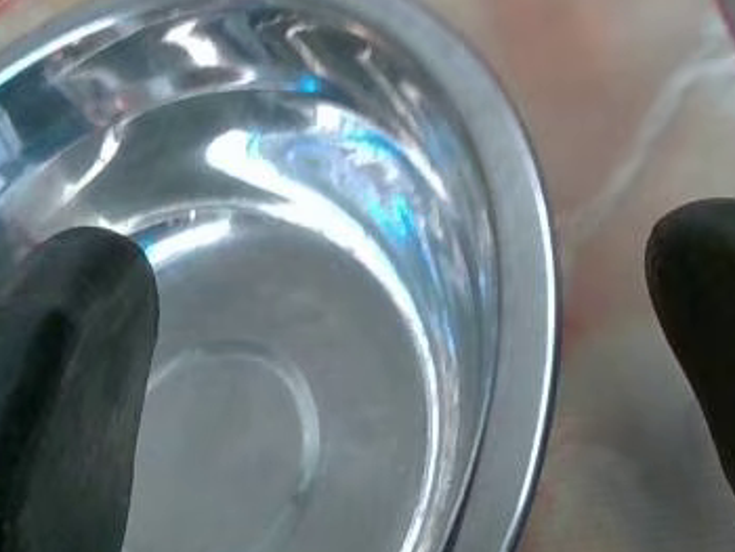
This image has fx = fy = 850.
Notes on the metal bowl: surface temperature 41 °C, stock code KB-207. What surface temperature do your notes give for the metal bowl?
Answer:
41 °C
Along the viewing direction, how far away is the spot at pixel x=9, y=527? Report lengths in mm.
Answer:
56
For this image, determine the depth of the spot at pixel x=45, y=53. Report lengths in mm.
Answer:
155
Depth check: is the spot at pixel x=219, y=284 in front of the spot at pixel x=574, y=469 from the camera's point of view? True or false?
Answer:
false
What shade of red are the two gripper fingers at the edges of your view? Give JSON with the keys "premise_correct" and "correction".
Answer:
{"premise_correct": false, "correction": "The gripper fingers are black, not red."}
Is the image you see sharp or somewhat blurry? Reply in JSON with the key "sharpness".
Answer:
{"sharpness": "somewhat blurry"}
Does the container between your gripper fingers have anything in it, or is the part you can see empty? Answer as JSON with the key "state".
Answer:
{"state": "empty"}
